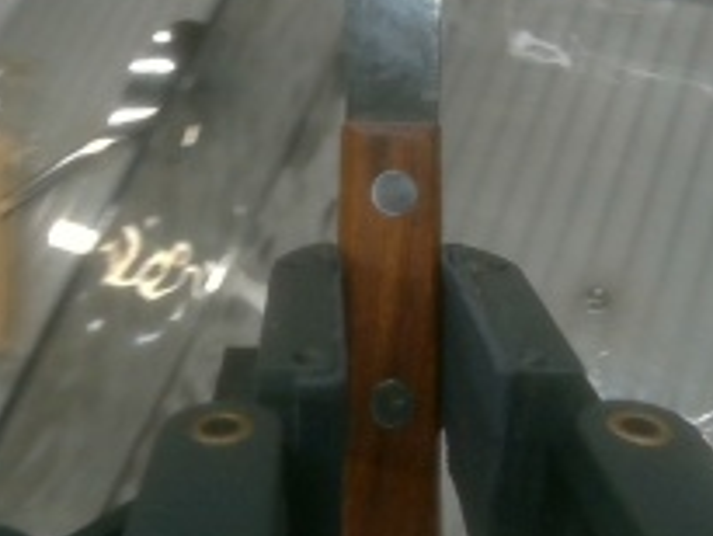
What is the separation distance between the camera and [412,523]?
0.281 ft

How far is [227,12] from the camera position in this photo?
0.660ft

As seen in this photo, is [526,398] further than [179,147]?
No

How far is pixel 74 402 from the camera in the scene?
18.4cm

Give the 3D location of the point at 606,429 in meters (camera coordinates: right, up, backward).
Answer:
(0.022, -0.014, -0.068)

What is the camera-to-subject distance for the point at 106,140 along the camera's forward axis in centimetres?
27.9

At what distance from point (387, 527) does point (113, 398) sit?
0.133 m

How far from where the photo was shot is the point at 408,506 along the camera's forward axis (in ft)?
0.281

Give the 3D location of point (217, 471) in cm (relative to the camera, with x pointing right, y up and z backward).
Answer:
(-1.1, -1.6, -6.1)

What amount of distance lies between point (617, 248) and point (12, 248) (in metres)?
0.207

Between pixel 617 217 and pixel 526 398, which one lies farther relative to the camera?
pixel 617 217

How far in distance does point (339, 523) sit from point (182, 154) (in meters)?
0.146

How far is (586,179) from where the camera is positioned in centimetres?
24.3

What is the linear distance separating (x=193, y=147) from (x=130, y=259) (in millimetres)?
36

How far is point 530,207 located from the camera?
24.2cm

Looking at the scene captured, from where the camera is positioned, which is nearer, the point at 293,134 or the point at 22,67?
the point at 293,134

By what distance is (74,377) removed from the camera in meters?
0.182
